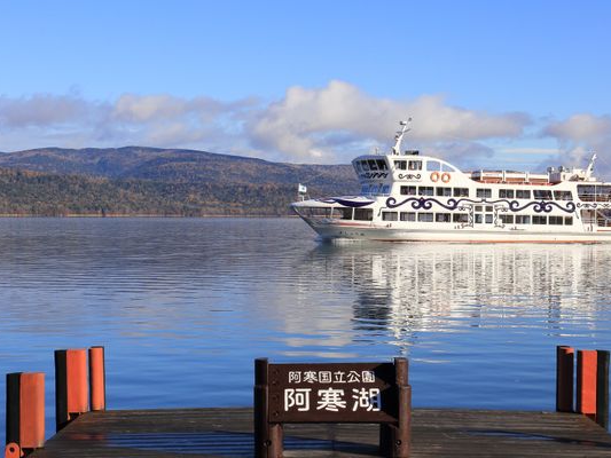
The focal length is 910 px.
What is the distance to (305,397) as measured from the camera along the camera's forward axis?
8.41 meters

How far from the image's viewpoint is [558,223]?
7448 centimetres

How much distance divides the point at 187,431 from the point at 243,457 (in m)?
1.35

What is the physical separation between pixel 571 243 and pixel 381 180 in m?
18.5

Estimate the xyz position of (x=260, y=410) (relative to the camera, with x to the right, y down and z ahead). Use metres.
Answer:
(-0.41, 1.69, 8.48)

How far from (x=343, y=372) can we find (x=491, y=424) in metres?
2.75

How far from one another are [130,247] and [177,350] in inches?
2038

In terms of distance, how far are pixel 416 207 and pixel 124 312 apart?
46021 mm

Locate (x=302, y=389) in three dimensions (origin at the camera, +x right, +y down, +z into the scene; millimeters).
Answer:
(-32, 1484, 8422)

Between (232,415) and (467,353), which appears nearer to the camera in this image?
(232,415)

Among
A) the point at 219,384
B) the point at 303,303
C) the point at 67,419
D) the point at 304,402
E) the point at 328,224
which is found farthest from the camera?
the point at 328,224

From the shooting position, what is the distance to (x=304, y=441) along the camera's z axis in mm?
9352

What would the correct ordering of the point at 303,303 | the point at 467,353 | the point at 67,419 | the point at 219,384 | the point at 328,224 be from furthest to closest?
the point at 328,224, the point at 303,303, the point at 467,353, the point at 219,384, the point at 67,419

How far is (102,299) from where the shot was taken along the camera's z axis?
29.6 meters

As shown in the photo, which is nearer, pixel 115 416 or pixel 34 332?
pixel 115 416

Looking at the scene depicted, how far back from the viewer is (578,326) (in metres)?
23.5

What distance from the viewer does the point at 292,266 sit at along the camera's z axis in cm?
4829

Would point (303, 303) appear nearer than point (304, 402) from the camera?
No

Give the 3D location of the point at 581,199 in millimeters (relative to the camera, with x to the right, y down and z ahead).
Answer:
(22599, -2391, 74596)

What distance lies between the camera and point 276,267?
4739 centimetres

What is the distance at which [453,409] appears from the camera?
11.1m

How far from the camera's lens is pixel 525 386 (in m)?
15.2

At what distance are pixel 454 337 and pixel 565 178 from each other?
56.7 meters
